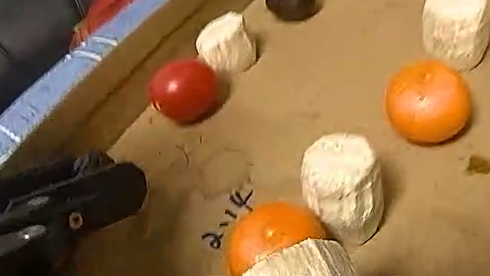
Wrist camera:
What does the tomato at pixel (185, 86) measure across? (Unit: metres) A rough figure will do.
0.03 metres
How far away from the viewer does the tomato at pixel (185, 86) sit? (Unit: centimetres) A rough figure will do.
22 centimetres
